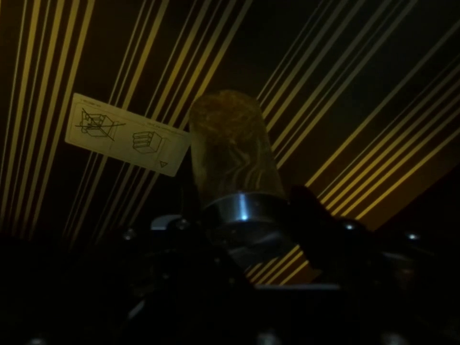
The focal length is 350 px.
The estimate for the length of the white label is 100 millimeters.
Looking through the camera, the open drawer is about 290 millimeters away.
